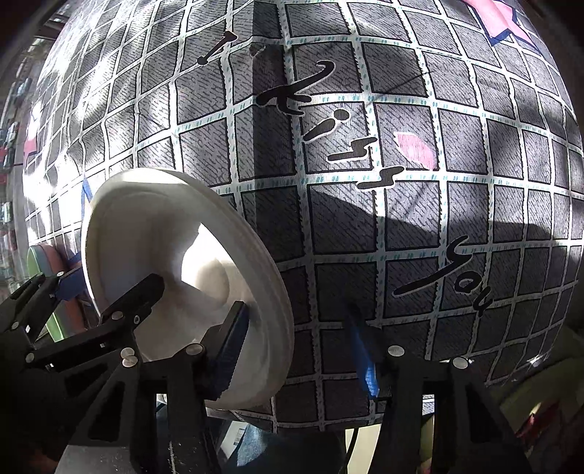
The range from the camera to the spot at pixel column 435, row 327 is 13.6 cm.
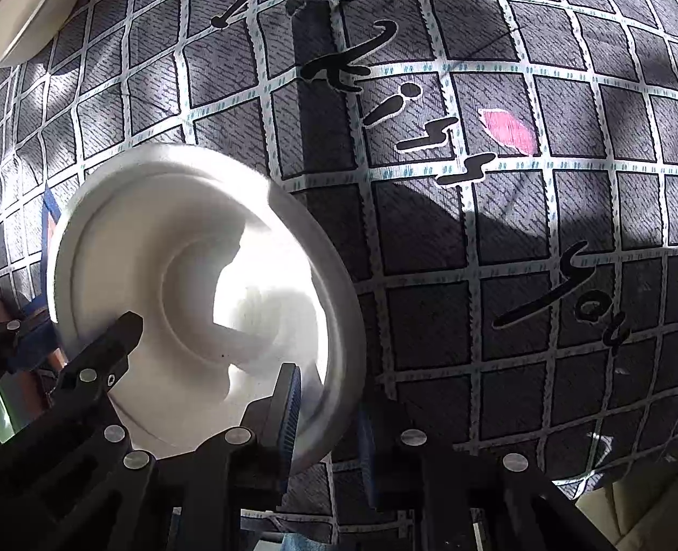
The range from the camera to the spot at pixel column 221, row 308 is 14.9 cm.
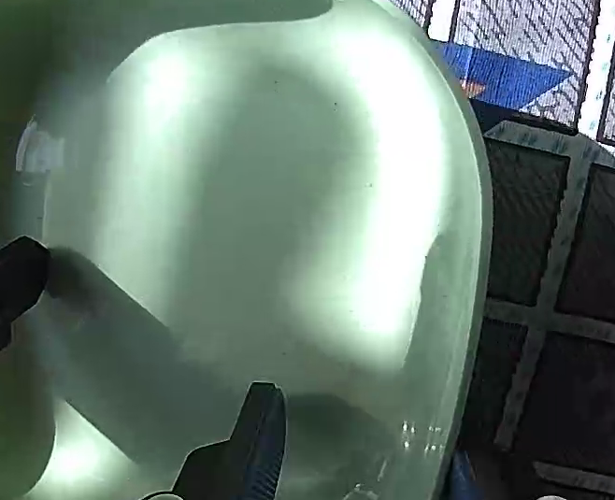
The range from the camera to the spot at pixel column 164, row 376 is 14.5 cm.
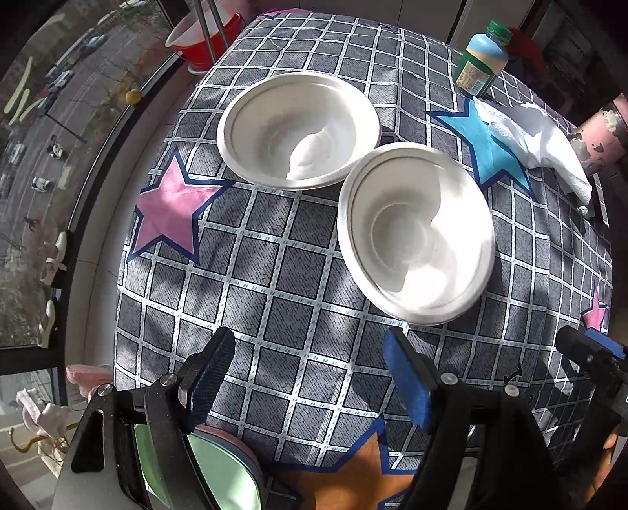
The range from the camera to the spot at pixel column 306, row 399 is 17.3 cm.
